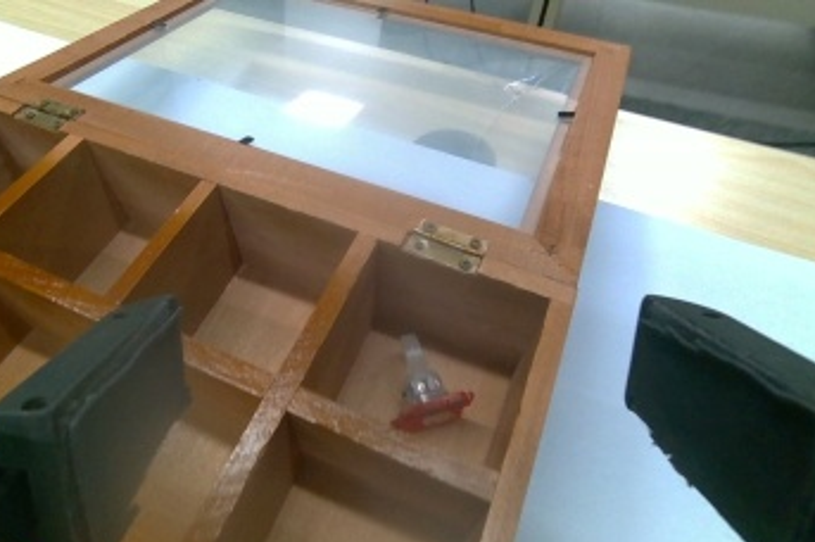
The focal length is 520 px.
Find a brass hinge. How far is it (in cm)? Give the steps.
Location: (440, 243)
Opposite edges: (408, 233), (482, 259)
Apparent size = sqrt((482 - 408)**2 + (259 - 233)**2) = 78 px
Actual size ~ 2.6 cm
Depth = focal length * actual size / apparent size = 520 * 2.6 / 78 = 17.3 cm
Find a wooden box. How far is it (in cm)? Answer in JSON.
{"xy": [55, 210], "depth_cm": 20.0}
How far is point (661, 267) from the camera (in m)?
0.22
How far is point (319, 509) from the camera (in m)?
0.17
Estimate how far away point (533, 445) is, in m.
0.13
